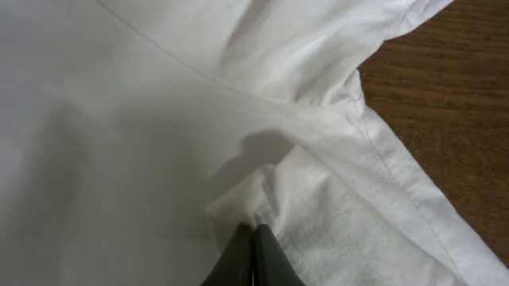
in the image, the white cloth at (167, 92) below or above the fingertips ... above
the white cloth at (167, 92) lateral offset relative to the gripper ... 0.035 m to the left
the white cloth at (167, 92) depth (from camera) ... 0.107 m
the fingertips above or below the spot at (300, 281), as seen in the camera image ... above
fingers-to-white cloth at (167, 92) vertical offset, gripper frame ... 0.045 m up
